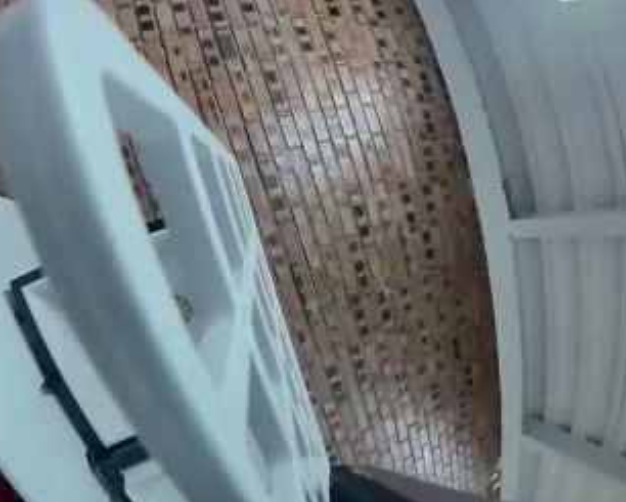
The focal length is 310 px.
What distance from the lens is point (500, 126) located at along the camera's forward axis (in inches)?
61.52

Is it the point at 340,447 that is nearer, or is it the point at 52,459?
the point at 52,459

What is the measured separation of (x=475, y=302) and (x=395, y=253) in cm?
56.5

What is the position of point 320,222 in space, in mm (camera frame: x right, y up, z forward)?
(25, 101, 1095)

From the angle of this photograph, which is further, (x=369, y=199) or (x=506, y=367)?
(x=506, y=367)

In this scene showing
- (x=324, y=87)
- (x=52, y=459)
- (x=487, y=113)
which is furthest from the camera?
(x=487, y=113)

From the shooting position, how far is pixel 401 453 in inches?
49.47

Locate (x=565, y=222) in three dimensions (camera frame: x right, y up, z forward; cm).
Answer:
(126.3, 20.2, 133.2)

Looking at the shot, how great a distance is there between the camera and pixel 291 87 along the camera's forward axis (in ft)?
3.49

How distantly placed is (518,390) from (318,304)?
5.151ft

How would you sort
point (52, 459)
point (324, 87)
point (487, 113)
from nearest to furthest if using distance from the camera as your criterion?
point (52, 459) → point (324, 87) → point (487, 113)

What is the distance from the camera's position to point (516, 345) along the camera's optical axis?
1584mm

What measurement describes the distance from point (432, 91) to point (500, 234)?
30.60 inches

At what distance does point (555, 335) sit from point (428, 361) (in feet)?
3.15

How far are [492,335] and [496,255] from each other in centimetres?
42.9

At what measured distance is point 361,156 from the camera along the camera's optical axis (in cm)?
116.2

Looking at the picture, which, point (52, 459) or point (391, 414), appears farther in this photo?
point (391, 414)

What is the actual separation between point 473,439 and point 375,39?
2100mm

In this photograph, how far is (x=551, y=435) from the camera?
154.9 cm

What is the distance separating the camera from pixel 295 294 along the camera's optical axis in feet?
3.46

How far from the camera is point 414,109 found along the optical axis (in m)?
1.27

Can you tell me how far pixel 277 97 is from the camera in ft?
3.42

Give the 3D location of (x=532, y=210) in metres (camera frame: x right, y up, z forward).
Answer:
(1.243, 0.283, 1.580)
